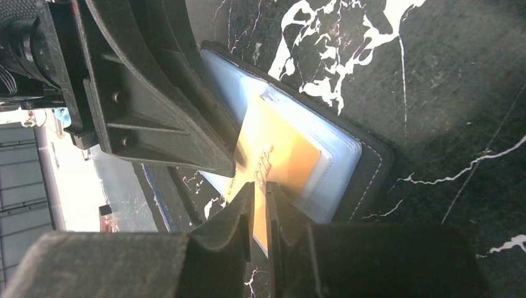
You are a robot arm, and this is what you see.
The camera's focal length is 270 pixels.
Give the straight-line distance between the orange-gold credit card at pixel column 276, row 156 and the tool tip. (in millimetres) 19 millimetres
